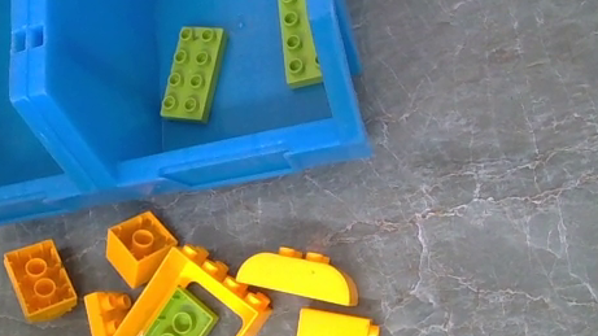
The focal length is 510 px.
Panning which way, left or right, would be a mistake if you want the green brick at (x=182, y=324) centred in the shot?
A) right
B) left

A

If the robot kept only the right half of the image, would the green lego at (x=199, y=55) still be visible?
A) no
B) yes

A

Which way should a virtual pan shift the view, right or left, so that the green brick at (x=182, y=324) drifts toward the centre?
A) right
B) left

B

